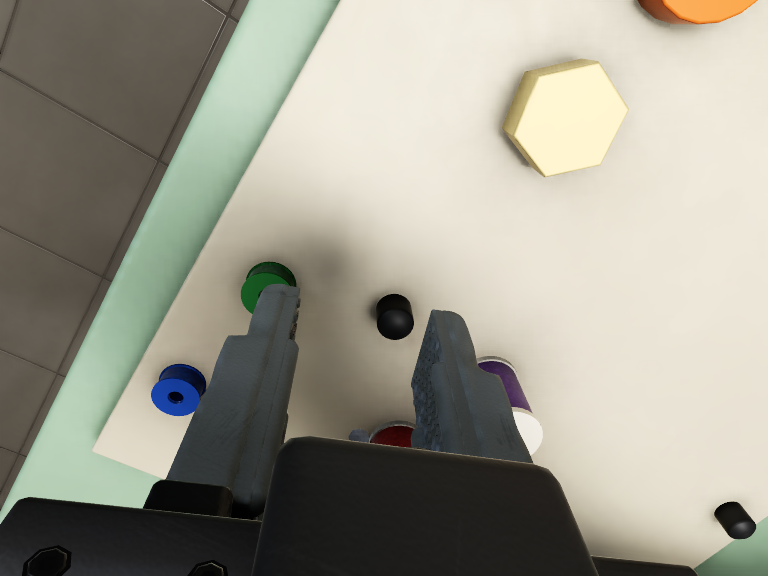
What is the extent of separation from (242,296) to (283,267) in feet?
0.07

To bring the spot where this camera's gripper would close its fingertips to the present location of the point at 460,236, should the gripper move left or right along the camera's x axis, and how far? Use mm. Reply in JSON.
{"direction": "right", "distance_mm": 42}

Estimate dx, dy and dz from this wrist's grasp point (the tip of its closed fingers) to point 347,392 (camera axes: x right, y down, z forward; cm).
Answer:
(-1.1, 4.0, 11.0)

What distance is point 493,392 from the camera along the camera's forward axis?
0.12m

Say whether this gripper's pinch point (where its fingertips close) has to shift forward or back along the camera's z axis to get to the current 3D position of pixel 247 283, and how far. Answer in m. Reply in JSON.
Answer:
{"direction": "forward", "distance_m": 0.065}

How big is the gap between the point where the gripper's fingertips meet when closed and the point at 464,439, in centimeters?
6.0

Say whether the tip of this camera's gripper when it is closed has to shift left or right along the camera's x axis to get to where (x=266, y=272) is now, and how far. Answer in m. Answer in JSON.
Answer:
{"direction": "left", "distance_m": 0.043}

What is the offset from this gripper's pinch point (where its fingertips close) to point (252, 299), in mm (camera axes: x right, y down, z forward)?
(-50, -10, 68)

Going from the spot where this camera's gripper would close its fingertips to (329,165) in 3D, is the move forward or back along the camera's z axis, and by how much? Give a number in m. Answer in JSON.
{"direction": "forward", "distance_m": 0.055}

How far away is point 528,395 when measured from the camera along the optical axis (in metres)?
0.27

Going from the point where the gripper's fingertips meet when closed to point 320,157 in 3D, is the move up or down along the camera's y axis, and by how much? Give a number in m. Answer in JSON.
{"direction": "up", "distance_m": 0.068}

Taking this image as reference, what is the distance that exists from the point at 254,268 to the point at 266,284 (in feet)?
0.04

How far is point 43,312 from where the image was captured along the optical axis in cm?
114.5

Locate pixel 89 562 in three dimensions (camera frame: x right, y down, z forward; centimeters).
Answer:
(-3.4, 3.2, 5.9)

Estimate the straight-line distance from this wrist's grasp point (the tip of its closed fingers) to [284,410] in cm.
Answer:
5.5

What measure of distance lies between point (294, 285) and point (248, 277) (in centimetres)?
2.1

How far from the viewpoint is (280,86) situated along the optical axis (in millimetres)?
209

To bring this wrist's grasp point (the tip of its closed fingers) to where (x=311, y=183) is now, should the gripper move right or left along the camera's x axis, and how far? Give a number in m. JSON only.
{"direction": "left", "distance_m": 0.023}

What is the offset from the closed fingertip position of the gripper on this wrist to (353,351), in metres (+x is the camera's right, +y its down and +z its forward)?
(-0.007, 0.017, 0.098)

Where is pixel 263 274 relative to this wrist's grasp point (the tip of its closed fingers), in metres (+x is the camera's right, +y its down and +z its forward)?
(-0.044, -0.021, 0.063)
